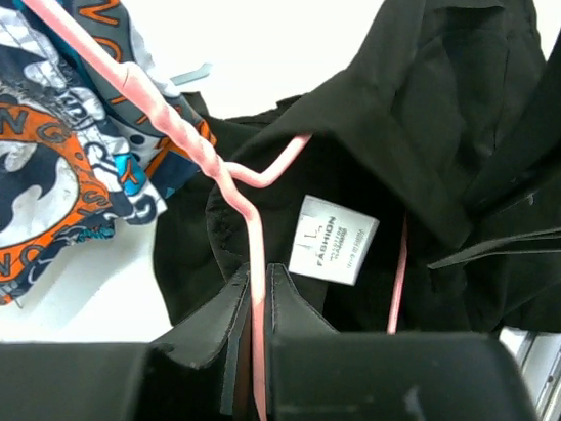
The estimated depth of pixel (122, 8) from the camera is 8.2 in.
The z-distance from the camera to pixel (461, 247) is 6.6 in.
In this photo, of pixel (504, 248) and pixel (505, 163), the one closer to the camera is pixel (505, 163).
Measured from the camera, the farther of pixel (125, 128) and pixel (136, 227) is pixel (136, 227).
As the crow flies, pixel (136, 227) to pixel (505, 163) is 14.7 in.
